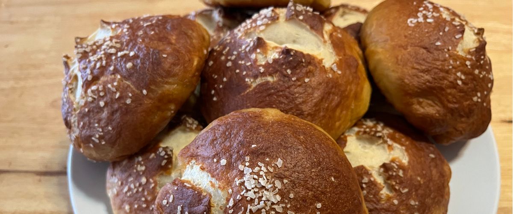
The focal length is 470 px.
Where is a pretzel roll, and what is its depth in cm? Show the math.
Location: (289, 69)
Edge pixels: (207, 62), (366, 77)
Size in pixels = √((366 − 207)² + (77 − 62)²) = 160 px
Real size ≈ 9.3 cm
Depth = focal length × real size ÷ size in pixels = 470 × 9.3 ÷ 160 = 27.3 cm
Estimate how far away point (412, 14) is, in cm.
28.3
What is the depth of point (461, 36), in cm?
27.3
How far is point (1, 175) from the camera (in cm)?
34.2
